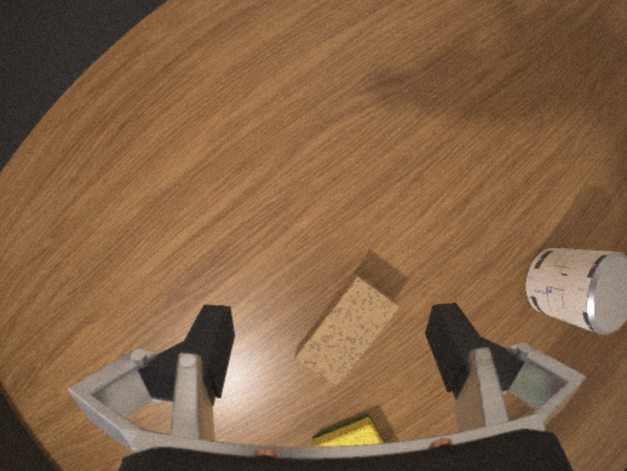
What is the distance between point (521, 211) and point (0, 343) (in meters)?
0.729

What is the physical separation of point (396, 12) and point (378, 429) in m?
0.465

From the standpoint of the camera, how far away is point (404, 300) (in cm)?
32.1

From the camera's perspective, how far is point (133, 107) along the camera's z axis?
32.6cm

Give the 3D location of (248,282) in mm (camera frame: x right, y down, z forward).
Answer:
(-63, 47, 325)

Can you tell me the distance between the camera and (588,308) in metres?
0.210

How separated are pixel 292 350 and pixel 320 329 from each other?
0.055 m

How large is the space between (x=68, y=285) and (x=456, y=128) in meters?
0.481

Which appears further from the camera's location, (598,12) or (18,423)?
(18,423)

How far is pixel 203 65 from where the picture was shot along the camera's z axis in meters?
0.323

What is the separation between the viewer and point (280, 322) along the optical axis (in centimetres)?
32.5

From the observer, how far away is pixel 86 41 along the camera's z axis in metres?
1.279

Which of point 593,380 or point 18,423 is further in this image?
point 18,423

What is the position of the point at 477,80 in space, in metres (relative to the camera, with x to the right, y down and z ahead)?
(0.183, -0.169, 0.315)

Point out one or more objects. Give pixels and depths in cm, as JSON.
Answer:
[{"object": "can", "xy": [582, 287], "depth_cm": 21.9}, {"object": "box", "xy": [346, 329], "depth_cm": 28.9}]

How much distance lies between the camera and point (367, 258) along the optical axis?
0.321 metres

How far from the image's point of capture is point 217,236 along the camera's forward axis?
0.325m
